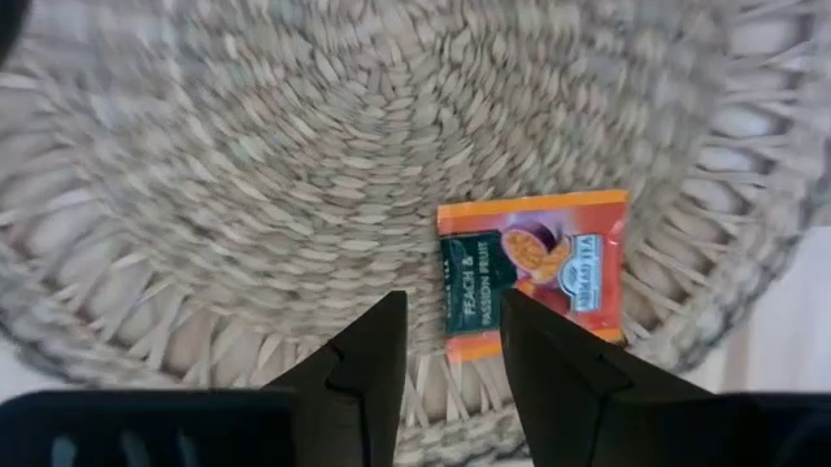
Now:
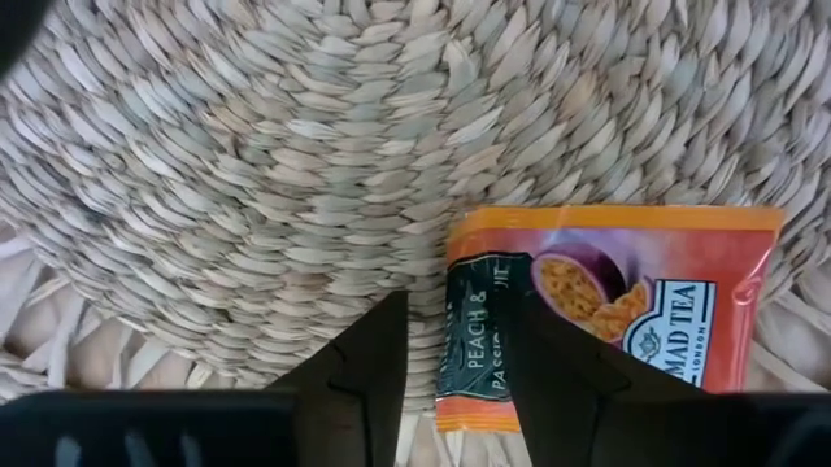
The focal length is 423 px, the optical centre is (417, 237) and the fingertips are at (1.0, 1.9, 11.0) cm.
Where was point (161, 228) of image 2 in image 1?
[250, 236]
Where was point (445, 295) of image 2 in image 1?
[444, 263]
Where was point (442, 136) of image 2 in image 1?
[439, 163]
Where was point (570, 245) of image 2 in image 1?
[523, 223]
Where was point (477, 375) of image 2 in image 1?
[470, 319]
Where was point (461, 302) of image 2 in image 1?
[456, 266]
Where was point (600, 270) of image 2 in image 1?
[542, 236]
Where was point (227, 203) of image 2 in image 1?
[299, 213]
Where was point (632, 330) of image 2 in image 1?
[562, 268]
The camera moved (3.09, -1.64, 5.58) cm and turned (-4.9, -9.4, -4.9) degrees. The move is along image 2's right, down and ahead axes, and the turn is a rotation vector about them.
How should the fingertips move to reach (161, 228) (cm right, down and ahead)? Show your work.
Same point in image 1: (250, 236)
Lens distortion: small
Without the rotation = (250, 236) rotated by (4.9, 9.4, 4.9) degrees = (327, 190)
Shift in x = 327 - 161 = 166 px
Pixels from centre = 327 - 417 = -90 px
Depth = (focal length × move right - pixels from centre × move ahead) / shift = (423 × 3.09 - (-90) × 5.58) / 166 = (1307.07 - (-502.2)) / 166 = 1809.27 / 166 = 10.9 cm
Right of the camera = (x - centre x) × depth / focal length = (161 - 417) × 10.9 / 423 = -6.6 cm
Down from the camera = (y - centre y) × depth / focal length = (228 - 237) × 10.9 / 423 = -0.2 cm
From the fingertips = (right, down, depth) - fingertips = (-6.6, -0.2, 10.9) - (1.0, 1.9, 11.0) = (-7.6, -2.1, -0.1) cm
Would closing now pinch that exact spot? no
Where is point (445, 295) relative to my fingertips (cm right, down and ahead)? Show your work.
Same point in image 1: (444, 263)
Lens distortion: small
Without the rotation = (444, 263) rotated by (4.9, 9.4, 4.9) degrees = (514, 232)
Shift in x = 514 - 445 = 69 px
Pixels from centre = 514 - 417 = 97 px
Depth = (focal length × move right - pixels from centre × move ahead) / shift = (423 × 3.09 - 97 × 5.58) / 69 = (1307.07 - 541.26) / 69 = 765.81 / 69 = 11.1 cm
Right of the camera = (x - centre x) × depth / focal length = (445 - 417) × 11.1 / 423 = 0.7 cm
Down from the camera = (y - centre y) × depth / focal length = (295 - 237) × 11.1 / 423 = 1.5 cm
From the fingertips = (right, down, depth) - fingertips = (0.7, 1.5, 11.1) - (1.0, 1.9, 11.0) = (-0.3, -0.4, 0.1) cm
Would closing now pinch that exact spot? yes
